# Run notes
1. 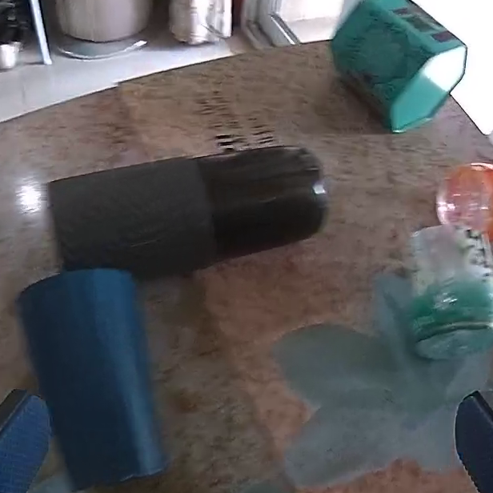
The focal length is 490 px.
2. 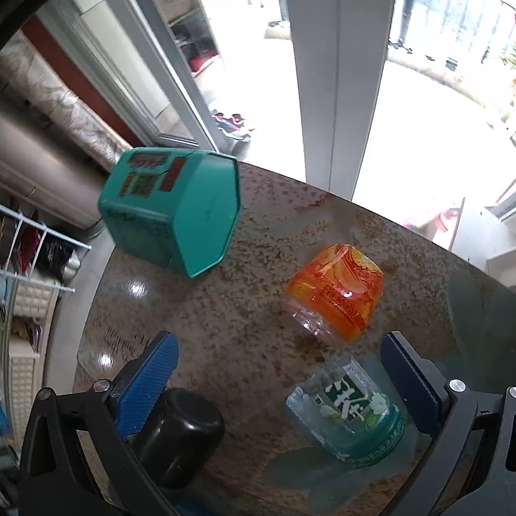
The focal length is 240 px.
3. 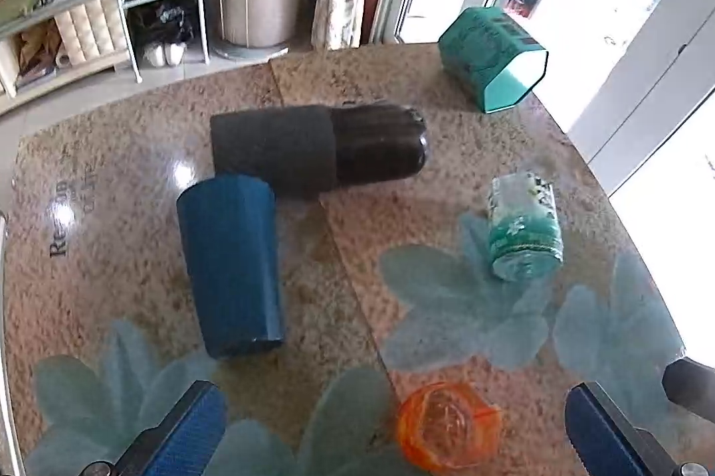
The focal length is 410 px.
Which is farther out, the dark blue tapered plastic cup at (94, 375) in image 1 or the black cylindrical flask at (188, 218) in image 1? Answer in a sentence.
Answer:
That's the black cylindrical flask.
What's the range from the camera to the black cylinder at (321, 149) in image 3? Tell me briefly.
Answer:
About 0.293 meters.
